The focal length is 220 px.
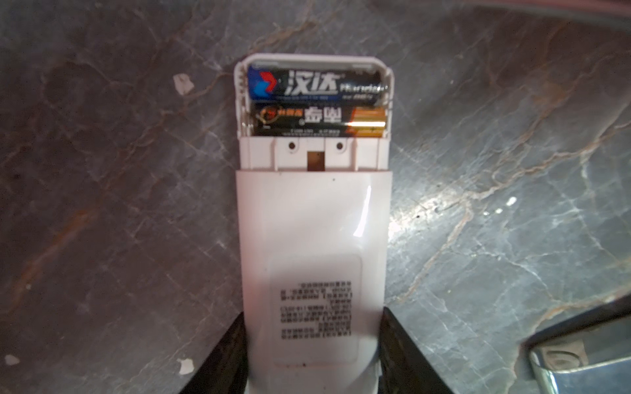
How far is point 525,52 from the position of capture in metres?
0.082

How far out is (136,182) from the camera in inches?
3.47

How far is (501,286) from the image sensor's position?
98 mm

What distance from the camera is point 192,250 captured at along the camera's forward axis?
0.305 feet

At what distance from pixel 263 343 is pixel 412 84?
0.105 m

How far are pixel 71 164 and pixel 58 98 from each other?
0.075ft

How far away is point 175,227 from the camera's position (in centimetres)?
9.1

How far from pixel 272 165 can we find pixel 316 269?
0.036 m

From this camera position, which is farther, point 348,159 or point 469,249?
point 469,249

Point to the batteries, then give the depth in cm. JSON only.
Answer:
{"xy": [317, 119], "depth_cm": 7.2}

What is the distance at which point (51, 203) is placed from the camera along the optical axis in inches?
3.51

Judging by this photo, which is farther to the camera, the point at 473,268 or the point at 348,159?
the point at 473,268

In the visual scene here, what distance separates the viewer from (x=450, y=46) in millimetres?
81

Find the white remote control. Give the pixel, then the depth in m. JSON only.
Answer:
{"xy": [313, 222], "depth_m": 0.073}

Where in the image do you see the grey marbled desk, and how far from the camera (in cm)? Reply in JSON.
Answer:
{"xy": [102, 204], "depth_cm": 8.9}

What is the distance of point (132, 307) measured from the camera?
9.7 cm

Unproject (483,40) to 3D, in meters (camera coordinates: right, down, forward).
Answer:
(0.062, -0.053, 0.081)

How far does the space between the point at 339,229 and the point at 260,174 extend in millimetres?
31

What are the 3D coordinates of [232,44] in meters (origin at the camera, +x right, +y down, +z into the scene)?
(-0.029, -0.051, 0.080)
